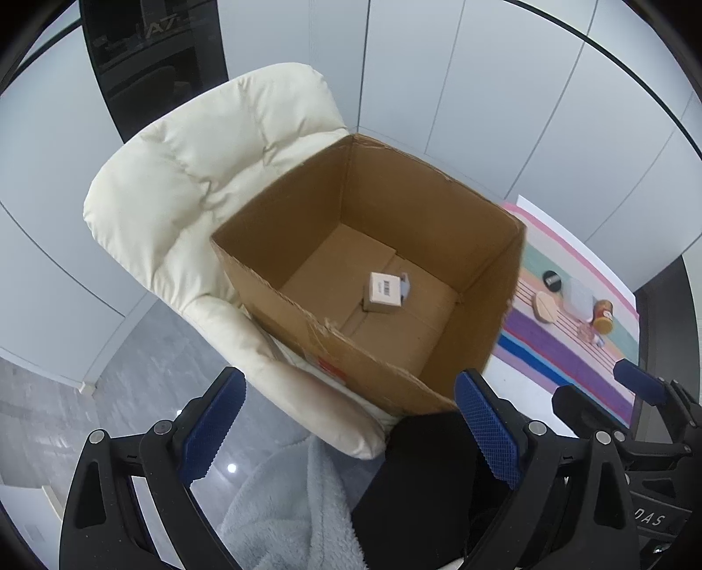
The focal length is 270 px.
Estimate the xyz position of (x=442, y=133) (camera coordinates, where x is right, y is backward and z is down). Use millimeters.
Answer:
(446, -1072, -786)

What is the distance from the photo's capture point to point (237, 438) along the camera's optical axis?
714 millimetres

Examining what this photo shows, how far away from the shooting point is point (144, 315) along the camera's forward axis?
858mm

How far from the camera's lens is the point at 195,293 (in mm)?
349

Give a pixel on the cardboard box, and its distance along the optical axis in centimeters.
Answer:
(439, 206), 38.1 centimeters

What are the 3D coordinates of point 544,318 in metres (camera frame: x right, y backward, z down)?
(0.377, -0.422, 0.042)

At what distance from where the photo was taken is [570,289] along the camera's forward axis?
1.410 ft

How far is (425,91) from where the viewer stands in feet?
3.073

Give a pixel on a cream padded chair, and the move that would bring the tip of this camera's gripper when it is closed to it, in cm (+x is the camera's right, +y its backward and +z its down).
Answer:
(184, 176), offset (-25.5, -20.1, -22.3)

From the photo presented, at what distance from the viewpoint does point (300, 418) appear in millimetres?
282

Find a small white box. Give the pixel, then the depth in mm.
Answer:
[385,293], 427 mm

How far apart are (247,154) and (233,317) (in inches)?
11.48

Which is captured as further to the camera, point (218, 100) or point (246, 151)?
point (246, 151)

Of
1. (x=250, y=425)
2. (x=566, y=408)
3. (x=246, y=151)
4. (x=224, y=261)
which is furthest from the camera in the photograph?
(x=250, y=425)

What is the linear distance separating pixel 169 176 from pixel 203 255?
13.8 cm

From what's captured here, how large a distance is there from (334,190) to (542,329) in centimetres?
47.3

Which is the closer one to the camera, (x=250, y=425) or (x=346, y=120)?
(x=250, y=425)

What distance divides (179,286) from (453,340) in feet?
1.345

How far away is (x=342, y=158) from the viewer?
383 millimetres

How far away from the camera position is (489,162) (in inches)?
40.38
